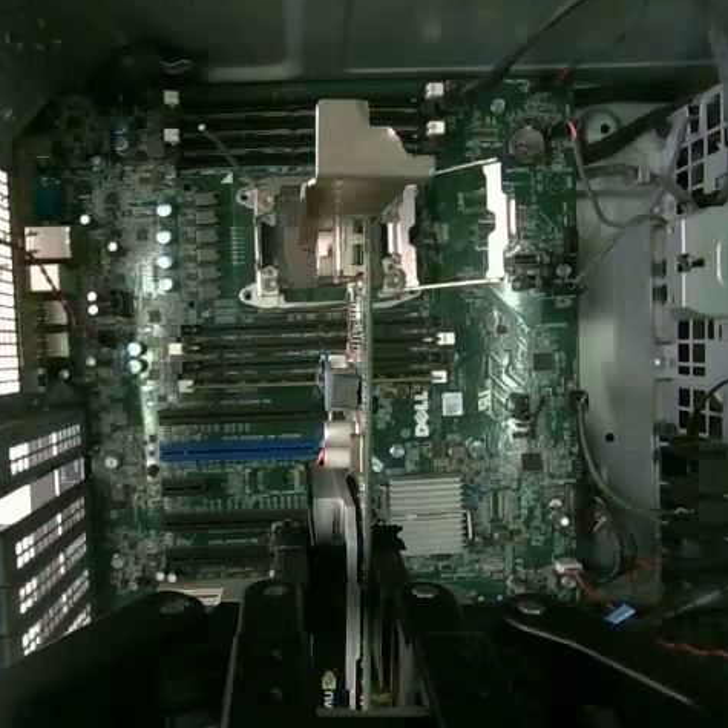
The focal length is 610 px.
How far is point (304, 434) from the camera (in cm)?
34.6
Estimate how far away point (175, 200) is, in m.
0.340
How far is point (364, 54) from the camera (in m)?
0.314
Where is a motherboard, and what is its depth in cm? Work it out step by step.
Pixel: (226, 342)
Edges: (41, 352), (577, 337)
Span in the image = √((577 − 41)² + (352 − 337)²) = 536 px
Actual span ≈ 30.2 cm
Distance from the camera = focal length × actual span / span in the image = 610 × 30.2 / 536 = 34.4 cm
